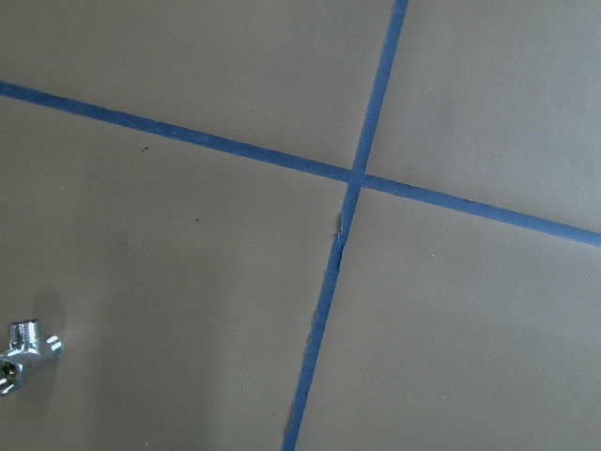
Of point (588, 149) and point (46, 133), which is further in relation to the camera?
point (588, 149)

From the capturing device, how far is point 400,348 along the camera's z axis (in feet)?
1.112

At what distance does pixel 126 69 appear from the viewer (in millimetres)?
321

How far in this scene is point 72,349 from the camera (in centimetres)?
32.6

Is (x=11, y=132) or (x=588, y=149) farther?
(x=588, y=149)

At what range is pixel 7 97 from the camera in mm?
317

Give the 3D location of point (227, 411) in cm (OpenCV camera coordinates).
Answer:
(-5.7, 14.4, 33.3)

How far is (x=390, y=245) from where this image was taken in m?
0.336

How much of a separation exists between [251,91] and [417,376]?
0.834 feet

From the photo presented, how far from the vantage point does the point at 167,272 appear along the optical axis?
0.328m

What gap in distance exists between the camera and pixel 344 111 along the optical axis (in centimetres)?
33.1

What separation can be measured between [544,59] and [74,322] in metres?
0.412

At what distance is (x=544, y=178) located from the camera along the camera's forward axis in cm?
34.1

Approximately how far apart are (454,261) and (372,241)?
6.7 cm

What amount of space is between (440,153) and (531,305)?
0.461 feet

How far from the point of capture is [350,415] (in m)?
0.338

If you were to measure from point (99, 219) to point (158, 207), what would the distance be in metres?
0.044

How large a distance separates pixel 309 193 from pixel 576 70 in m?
0.231

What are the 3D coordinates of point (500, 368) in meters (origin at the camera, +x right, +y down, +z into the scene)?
(0.157, 0.115, 0.344)

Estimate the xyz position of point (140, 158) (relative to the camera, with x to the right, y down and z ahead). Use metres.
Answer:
(-0.120, -0.049, 0.324)
